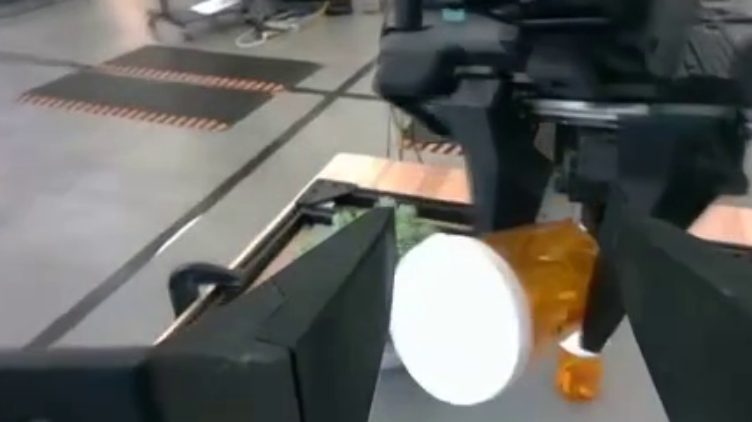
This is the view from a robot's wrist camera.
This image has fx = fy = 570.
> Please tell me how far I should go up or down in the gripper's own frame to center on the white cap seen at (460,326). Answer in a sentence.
The TCP, moving up or down in the gripper frame to center on the white cap seen at (460,326), needs to go 4.5 cm down.
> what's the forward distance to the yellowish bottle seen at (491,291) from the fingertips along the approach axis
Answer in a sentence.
The remaining forward travel before the fingers are even with the yellowish bottle seen at (491,291) is 2.8 cm.
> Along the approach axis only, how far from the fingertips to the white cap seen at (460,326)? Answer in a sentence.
Moving straight along its axis, the tool tip reaches the level of the white cap seen at (460,326) after 2.9 cm.
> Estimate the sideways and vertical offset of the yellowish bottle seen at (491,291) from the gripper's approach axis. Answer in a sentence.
Aligning the claw with the yellowish bottle seen at (491,291) in the gripper frame takes 0.1 cm left and 3.3 cm down.
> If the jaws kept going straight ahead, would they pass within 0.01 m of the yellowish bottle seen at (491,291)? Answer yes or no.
no
